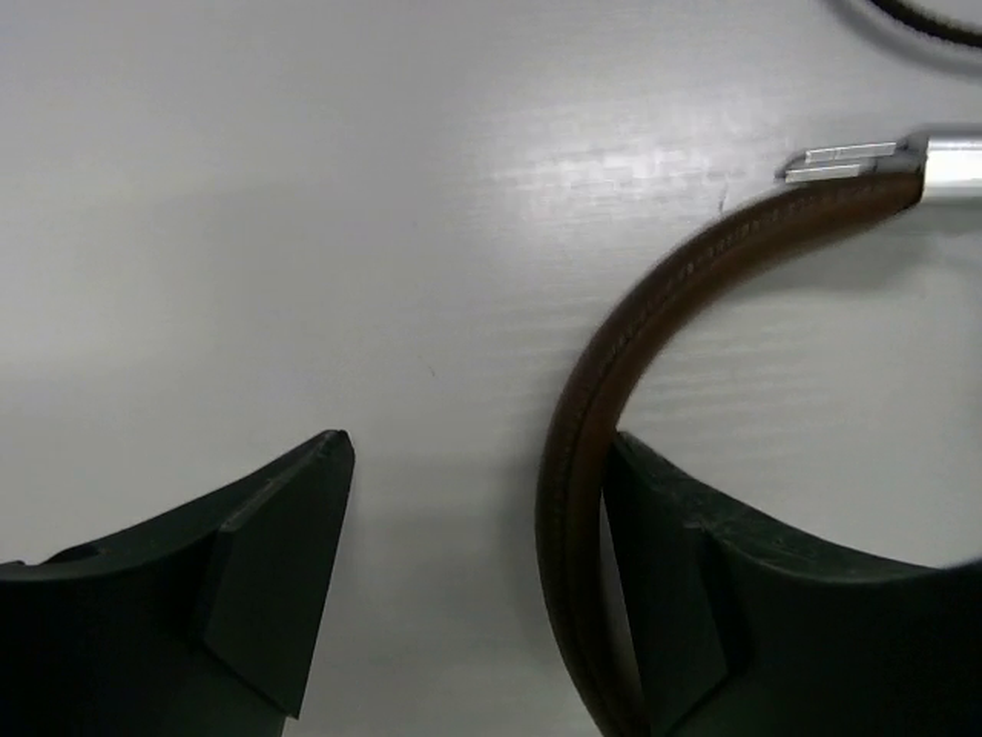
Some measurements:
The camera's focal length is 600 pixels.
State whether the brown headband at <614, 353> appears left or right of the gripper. right
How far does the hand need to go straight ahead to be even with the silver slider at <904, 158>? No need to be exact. 40 mm
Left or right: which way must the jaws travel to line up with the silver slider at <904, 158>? right
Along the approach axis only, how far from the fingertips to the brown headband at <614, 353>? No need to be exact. 5 mm
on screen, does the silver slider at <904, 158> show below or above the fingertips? above
